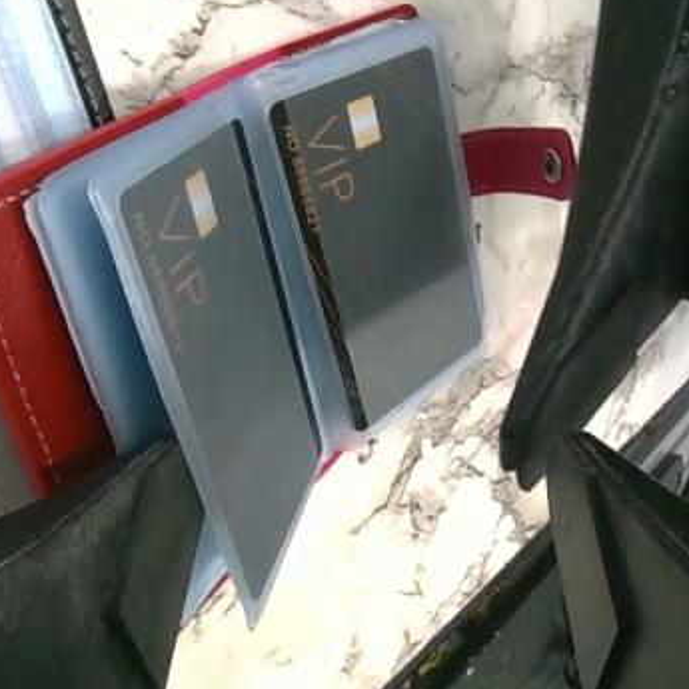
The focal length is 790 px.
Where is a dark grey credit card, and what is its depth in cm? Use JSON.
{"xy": [366, 144], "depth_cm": 18.4}
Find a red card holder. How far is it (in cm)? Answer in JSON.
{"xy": [6, 298], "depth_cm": 11.4}
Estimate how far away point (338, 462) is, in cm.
22.3
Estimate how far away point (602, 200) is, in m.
0.161
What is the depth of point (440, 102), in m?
0.205
